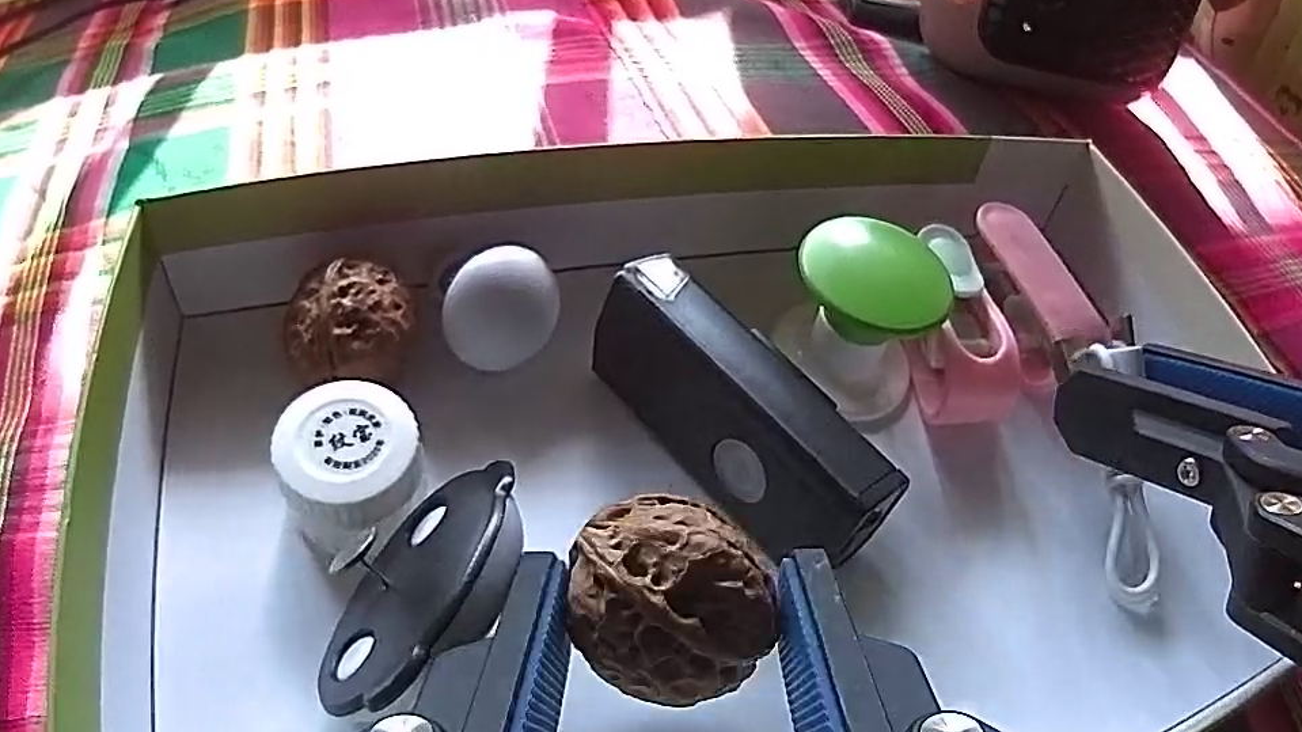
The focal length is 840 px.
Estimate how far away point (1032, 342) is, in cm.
18.3
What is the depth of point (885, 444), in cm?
17.6
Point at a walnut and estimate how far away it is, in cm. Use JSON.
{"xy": [672, 618], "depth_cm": 10.5}
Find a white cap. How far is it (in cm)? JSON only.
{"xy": [345, 437], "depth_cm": 13.6}
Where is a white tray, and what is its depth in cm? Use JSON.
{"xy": [128, 470], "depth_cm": 12.8}
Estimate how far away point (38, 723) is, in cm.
10.8
